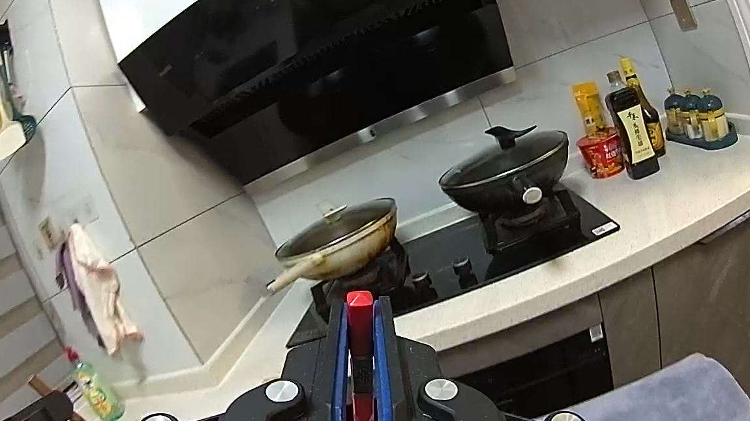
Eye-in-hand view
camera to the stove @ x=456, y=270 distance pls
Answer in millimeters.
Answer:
about 806 mm
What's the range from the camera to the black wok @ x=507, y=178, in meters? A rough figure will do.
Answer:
about 0.76 m
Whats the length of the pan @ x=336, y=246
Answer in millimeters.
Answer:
about 290 mm
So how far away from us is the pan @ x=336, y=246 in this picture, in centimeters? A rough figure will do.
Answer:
about 86 cm
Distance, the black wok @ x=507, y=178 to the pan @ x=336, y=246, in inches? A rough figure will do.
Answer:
about 15 in
